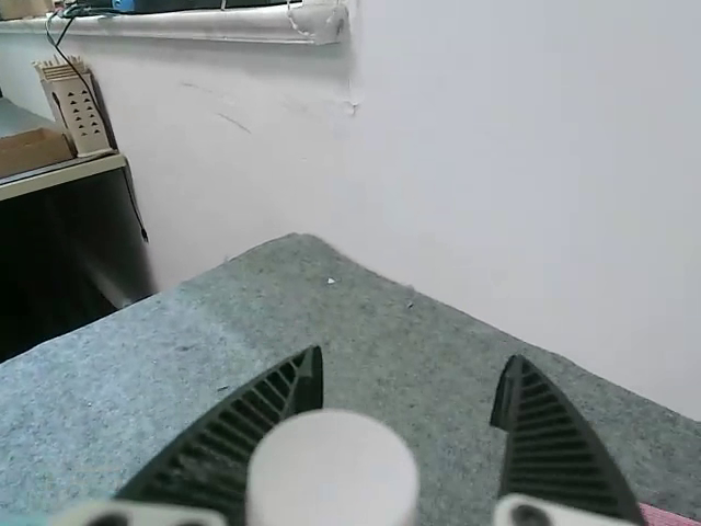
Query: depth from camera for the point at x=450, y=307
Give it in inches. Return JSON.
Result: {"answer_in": 21.2}
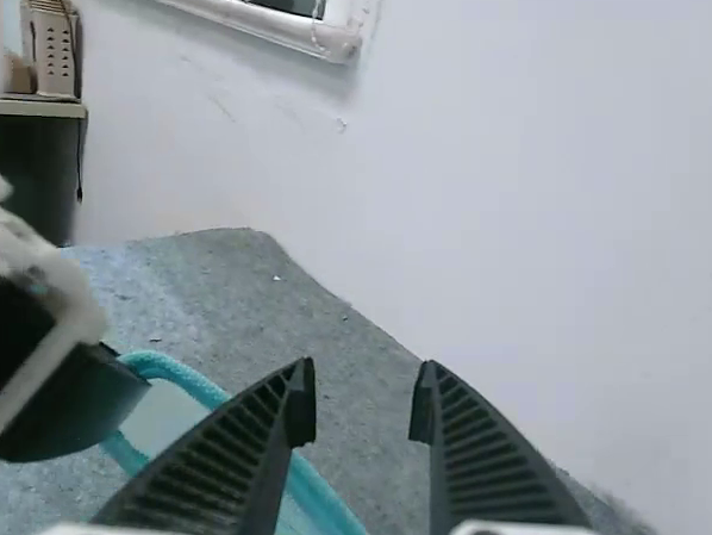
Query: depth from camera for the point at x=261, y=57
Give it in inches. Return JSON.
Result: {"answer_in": 25.3}
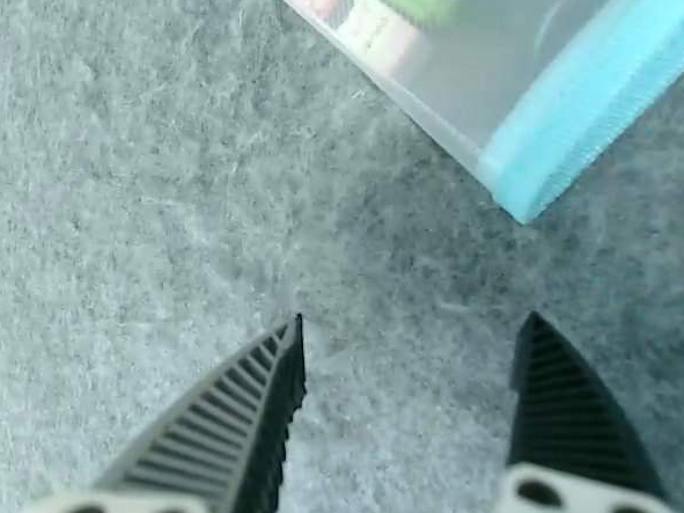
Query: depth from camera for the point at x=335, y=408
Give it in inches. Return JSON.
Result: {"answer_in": 7.0}
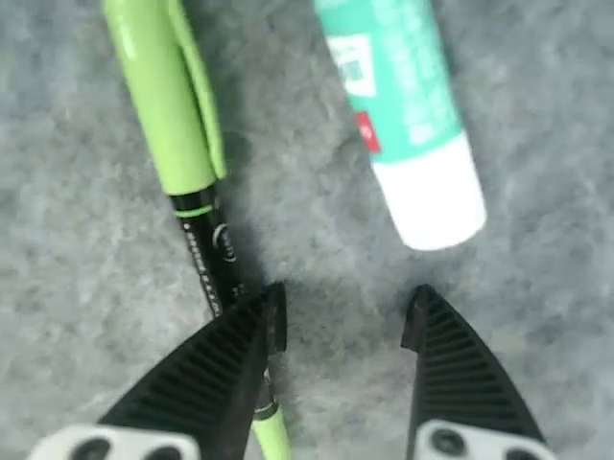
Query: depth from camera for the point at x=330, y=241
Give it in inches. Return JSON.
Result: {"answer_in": 4.5}
